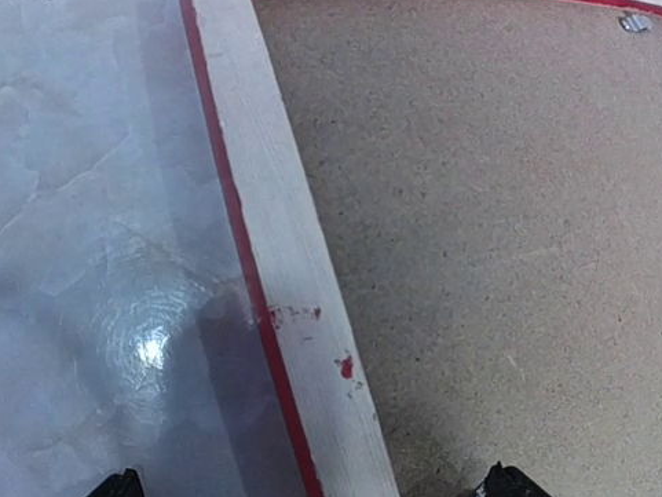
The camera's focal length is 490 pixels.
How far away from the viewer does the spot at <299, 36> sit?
12.2 centimetres
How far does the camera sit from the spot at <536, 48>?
14.6 centimetres
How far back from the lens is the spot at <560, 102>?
14.2 centimetres
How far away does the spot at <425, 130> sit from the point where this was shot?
12.4 centimetres
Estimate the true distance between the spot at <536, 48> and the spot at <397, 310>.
10.4 centimetres
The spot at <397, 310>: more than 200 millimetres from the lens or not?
no
